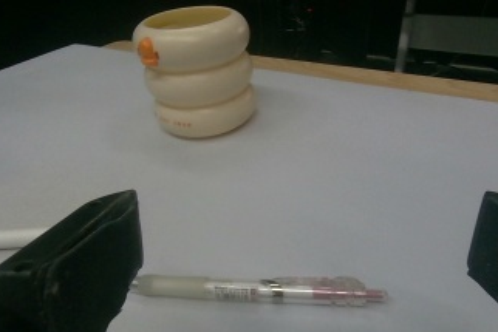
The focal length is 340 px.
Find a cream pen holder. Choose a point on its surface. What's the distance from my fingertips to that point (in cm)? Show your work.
Where the fingertips would meet: pixel (296, 204), depth ≈ 11.2 cm
Cream pen holder: pixel (192, 39), depth ≈ 26.2 cm
Ahead = object depth - fingertip depth = 26.2 - 11.2 = 15.0 cm
Right of the fingertips ≈ -6.9 cm
Down from the fingertips ≈ -12.0 cm
Total distance = √(ahead² + right² + down²) = √(15.0² + (-6.9)² + (-12.0)²) = 20.4 cm
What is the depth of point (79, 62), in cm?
53.4
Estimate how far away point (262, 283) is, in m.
0.183
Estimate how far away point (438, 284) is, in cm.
18.4
